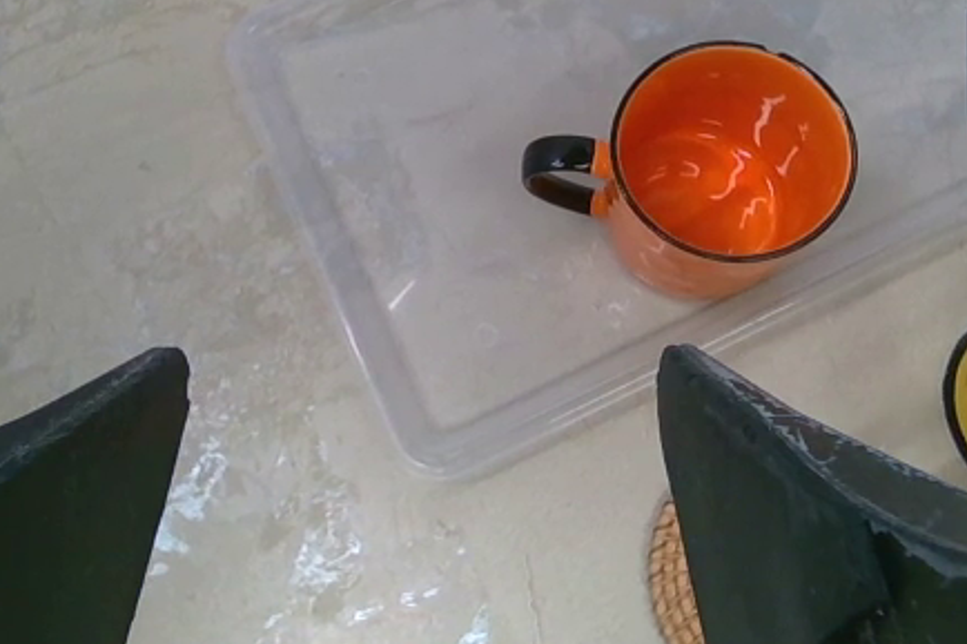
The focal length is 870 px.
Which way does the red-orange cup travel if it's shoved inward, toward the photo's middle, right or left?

left

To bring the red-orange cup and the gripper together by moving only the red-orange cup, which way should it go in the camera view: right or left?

left

